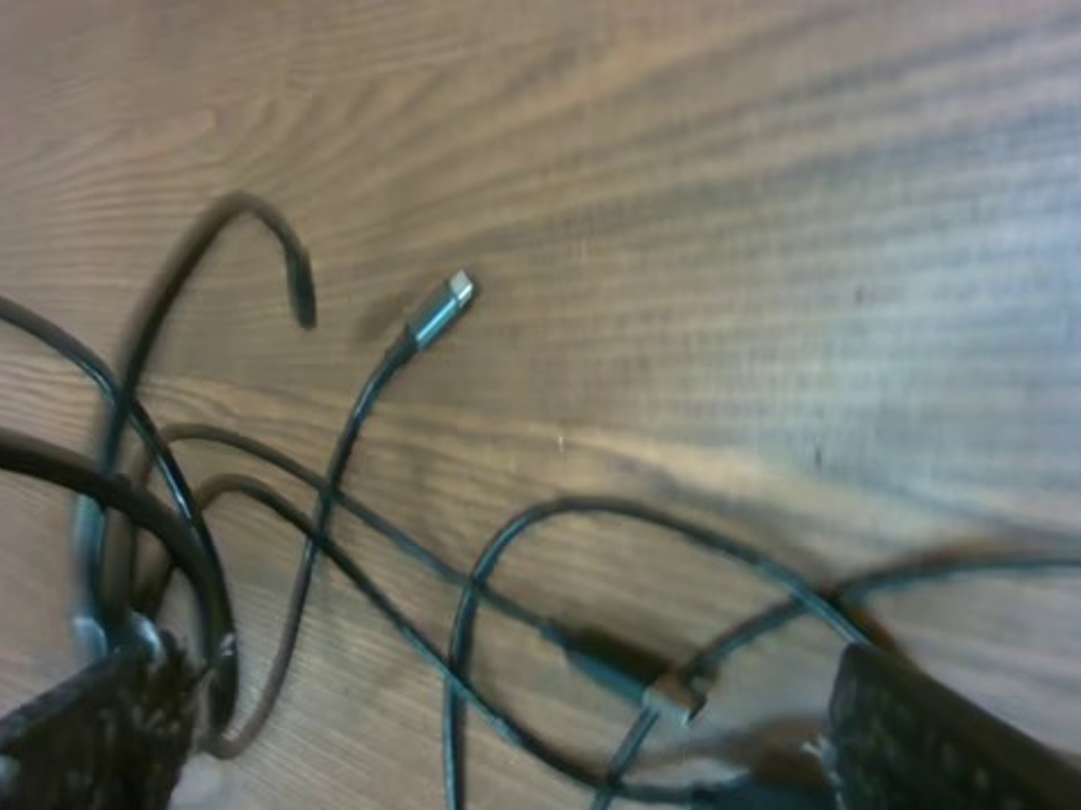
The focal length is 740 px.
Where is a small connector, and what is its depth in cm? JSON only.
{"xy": [442, 308], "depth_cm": 25.2}
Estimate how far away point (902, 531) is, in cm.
17.4
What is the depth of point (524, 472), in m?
0.23
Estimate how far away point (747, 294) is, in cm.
19.7
